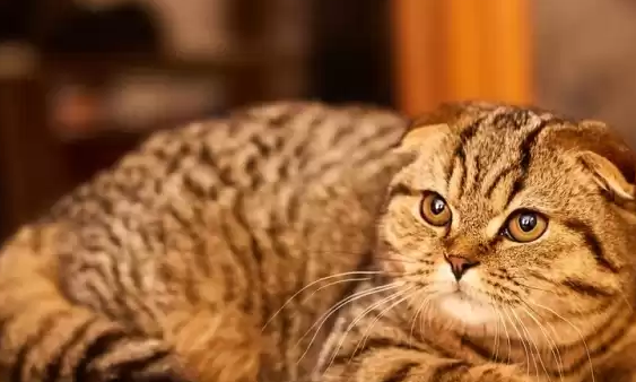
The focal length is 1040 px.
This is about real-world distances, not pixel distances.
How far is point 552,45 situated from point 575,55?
0.31 ft

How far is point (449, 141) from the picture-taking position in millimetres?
1223

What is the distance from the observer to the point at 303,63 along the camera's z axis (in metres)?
2.66

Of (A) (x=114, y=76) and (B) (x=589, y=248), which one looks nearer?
(B) (x=589, y=248)

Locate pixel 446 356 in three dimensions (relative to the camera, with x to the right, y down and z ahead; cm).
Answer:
(15, 19, 122)

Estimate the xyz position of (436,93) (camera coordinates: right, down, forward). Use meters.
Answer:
(0.29, -0.24, 2.54)

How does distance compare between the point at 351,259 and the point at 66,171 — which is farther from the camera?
the point at 66,171

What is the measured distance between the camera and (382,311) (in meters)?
1.25

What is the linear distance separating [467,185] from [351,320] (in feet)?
0.74

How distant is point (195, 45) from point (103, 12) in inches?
9.4

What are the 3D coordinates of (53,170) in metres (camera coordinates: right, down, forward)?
(-0.62, -0.05, 2.47)

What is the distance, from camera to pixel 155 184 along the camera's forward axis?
144 cm

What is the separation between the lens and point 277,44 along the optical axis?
2640 mm

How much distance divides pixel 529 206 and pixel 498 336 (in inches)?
6.5

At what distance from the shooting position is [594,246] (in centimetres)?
115

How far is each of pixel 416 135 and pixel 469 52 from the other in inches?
51.6

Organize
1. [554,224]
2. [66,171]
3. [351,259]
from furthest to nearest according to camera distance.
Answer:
[66,171] → [351,259] → [554,224]

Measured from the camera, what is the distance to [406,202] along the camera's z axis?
4.02 feet

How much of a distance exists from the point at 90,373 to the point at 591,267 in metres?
0.59

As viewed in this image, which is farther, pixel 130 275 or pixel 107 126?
pixel 107 126

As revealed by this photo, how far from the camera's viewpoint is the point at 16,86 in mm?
2445

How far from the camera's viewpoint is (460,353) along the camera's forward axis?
122 cm

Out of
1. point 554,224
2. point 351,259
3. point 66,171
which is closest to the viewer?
point 554,224
